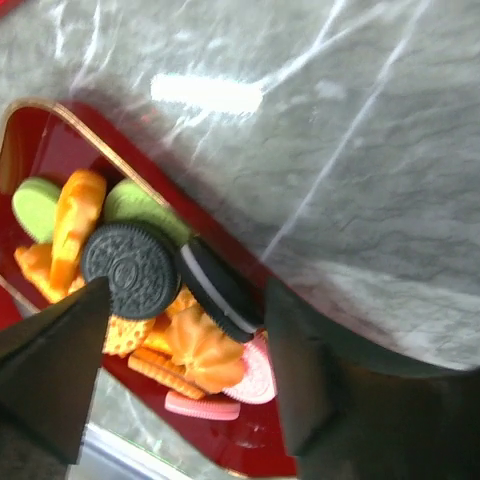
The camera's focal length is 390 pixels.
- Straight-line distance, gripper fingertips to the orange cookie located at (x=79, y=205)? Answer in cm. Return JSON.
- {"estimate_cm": 5.7}
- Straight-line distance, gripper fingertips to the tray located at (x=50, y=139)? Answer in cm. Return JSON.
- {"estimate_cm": 10.0}
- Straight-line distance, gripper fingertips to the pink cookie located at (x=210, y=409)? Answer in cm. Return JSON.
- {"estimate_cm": 10.3}
